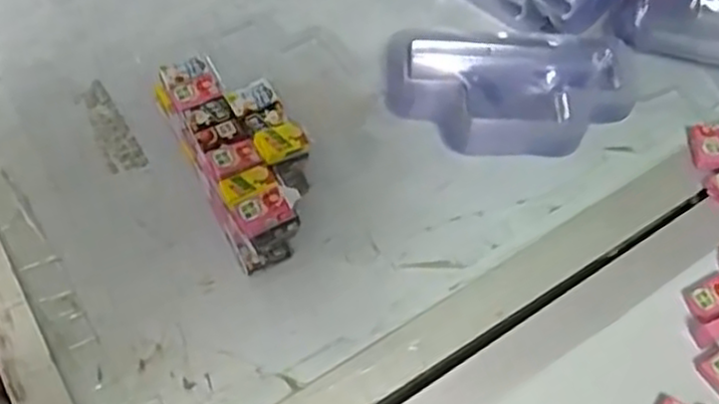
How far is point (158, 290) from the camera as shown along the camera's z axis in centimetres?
38.1

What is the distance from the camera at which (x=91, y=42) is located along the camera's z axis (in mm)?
468

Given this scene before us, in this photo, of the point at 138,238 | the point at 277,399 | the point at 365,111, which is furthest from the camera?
the point at 365,111

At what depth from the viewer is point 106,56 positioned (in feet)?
1.510

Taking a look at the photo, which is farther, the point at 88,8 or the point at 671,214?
the point at 88,8

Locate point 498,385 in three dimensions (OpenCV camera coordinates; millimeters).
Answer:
(66, 87, 352)

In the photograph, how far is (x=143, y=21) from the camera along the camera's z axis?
0.476 meters

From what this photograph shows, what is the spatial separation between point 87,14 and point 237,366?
26.3cm

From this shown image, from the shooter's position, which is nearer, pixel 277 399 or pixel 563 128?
pixel 277 399

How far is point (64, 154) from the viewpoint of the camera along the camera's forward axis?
426mm

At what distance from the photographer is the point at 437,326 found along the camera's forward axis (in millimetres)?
369

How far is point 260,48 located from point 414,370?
227 mm

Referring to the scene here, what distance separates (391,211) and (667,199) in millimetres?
153

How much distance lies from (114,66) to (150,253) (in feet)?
0.439

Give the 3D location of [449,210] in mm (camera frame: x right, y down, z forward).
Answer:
(49, 5, 404)

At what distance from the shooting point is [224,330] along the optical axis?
370mm

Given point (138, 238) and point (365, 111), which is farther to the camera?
point (365, 111)

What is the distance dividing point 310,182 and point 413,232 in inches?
2.46

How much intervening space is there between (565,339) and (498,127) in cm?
11.9

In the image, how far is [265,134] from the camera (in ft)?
1.257

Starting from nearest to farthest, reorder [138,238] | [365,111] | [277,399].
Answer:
[277,399]
[138,238]
[365,111]

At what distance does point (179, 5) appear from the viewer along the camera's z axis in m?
0.481

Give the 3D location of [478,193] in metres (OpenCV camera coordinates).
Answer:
(0.066, -0.005, 0.410)
